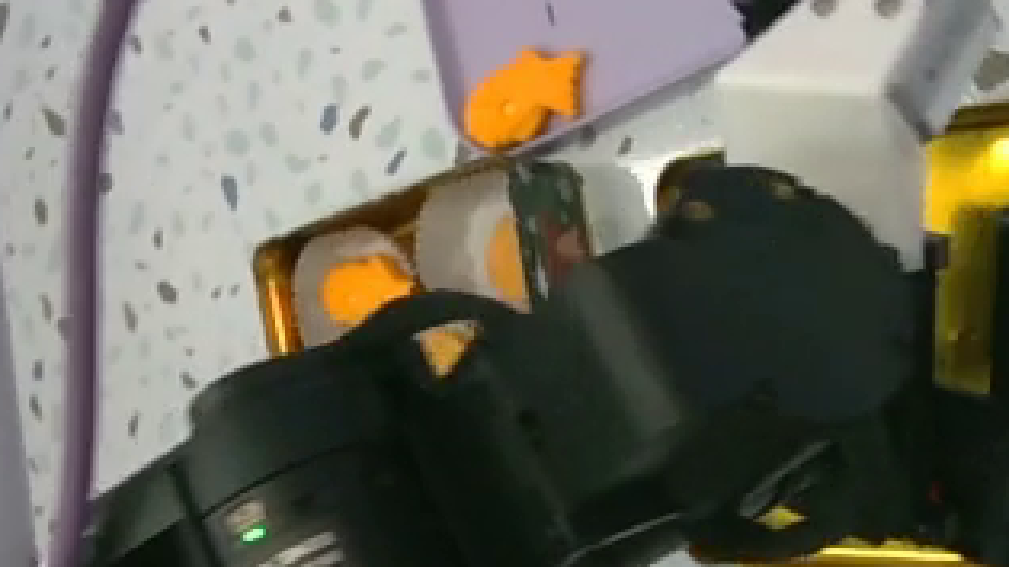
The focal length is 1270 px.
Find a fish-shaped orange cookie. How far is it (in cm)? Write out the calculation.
Position in the image: (510, 107)
Opposite edges: (466, 125), (580, 68)
Size in pixels = √((580 − 466)² + (125 − 68)²) = 127 px
Actual size ≈ 5.9 cm
Distance from the camera = focal length × actual size / size in pixels = 1270 × 5.9 / 127 = 59.0 cm
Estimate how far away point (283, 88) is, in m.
0.685
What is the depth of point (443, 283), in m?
0.603
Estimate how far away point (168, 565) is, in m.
0.267
